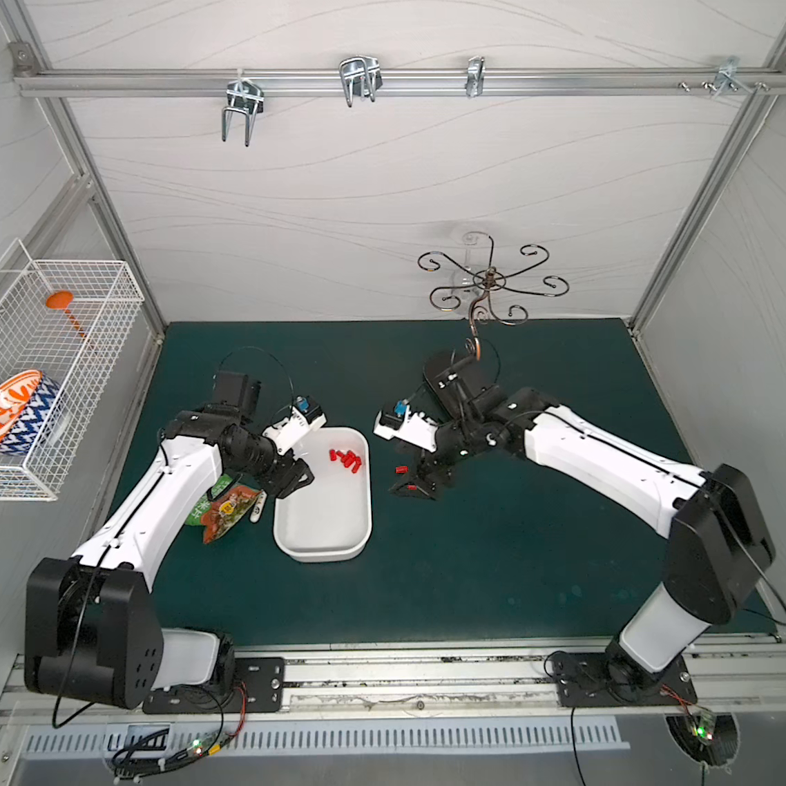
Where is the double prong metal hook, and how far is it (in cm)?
(245, 95), 79.8 cm
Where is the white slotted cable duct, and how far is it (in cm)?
(592, 734), 71.8 cm
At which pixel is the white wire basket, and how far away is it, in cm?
(1, 404), 66.2 cm
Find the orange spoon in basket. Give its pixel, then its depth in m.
(62, 299), 0.809 m
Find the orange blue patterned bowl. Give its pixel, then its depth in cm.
(9, 423), 58.2 cm
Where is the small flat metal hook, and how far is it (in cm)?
(475, 81), 79.5 cm
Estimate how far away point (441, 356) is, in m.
1.17
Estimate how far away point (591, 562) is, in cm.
87.1
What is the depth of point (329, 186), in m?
0.98
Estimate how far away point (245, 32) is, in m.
0.79
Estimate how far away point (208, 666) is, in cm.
63.2
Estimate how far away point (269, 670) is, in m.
0.76
